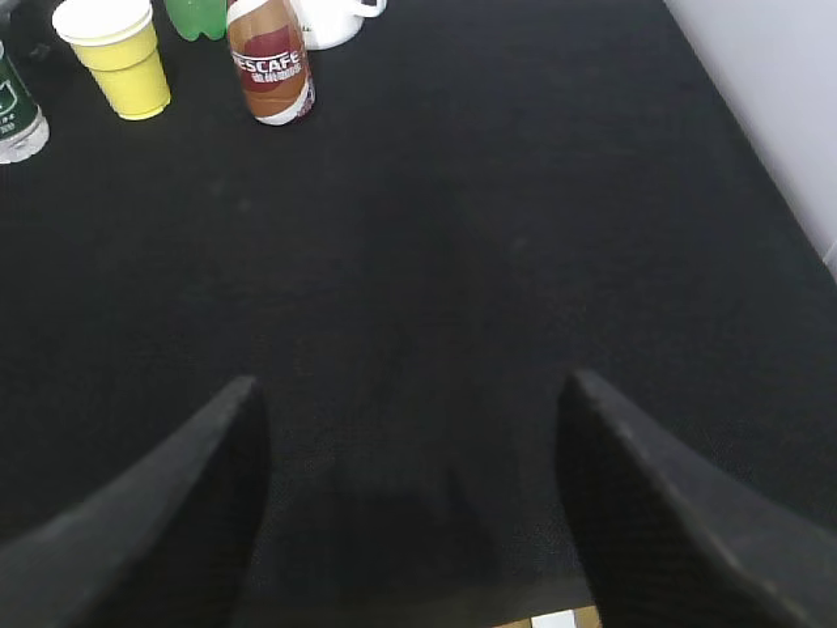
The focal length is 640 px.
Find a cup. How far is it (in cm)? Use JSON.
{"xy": [111, 35], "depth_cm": 44.4}
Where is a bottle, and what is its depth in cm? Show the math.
Position in the image: (263, 26)
Opposite edges: (237, 66), (305, 51)
Size in pixels = √((305 − 237)² + (66 − 51)²) = 70 px
True size ≈ 4.9 cm
Depth = focal length × true size / size in pixels = 640 × 4.9 / 70 = 44.8 cm
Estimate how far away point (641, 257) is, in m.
0.405
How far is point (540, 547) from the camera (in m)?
0.312
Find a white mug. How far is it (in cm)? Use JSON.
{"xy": [330, 22], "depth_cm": 53.8}
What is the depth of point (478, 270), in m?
0.406
